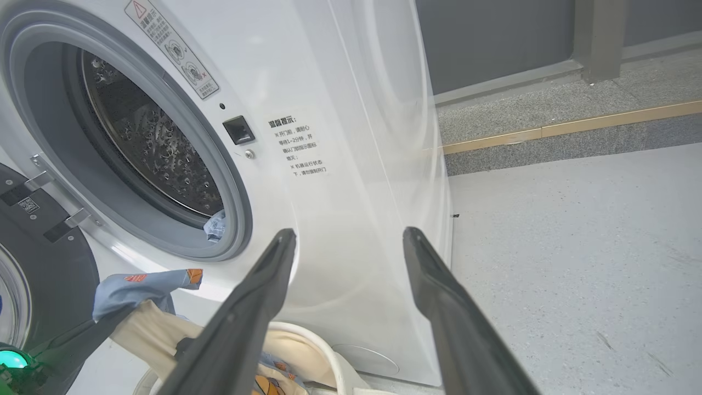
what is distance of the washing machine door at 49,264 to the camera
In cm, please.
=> The depth is 38.3 centimetres.
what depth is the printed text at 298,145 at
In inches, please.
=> The depth is 7.9 inches.
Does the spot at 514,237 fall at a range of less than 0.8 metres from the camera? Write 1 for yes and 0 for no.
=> 1
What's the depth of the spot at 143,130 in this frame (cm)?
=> Around 51.8 centimetres.
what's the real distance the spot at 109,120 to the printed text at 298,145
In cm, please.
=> Close to 43.5 centimetres.
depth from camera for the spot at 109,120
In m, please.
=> It's about 0.434 metres away.
